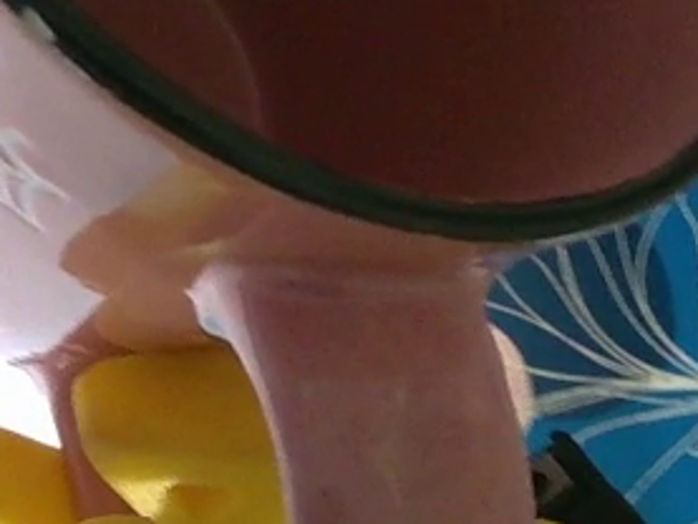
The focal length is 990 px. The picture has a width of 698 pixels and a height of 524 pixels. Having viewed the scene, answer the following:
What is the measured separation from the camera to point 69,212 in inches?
2.81

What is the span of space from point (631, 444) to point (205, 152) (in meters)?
0.651

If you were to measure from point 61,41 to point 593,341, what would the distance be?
658 mm

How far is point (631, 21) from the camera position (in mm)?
101

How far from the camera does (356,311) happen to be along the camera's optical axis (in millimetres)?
71

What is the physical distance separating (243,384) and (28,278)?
3.1 centimetres

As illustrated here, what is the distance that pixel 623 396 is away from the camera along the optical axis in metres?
0.669

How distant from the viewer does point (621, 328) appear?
0.673 metres

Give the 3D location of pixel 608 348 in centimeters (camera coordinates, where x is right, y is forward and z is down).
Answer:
(17.5, 67.6, 5.8)

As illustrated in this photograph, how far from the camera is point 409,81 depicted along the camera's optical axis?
0.132 metres

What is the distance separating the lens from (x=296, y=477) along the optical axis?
70 millimetres

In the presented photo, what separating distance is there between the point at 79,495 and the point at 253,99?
0.070m

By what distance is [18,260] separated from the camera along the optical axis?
86 mm

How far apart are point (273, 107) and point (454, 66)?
3.7cm

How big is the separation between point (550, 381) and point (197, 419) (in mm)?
611

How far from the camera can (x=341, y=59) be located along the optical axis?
0.466 feet

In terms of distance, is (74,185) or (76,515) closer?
(74,185)

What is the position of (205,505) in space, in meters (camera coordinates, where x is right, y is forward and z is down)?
(-0.015, 0.106, 0.026)

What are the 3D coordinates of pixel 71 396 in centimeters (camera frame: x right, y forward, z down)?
(-3.1, 11.0, 1.5)
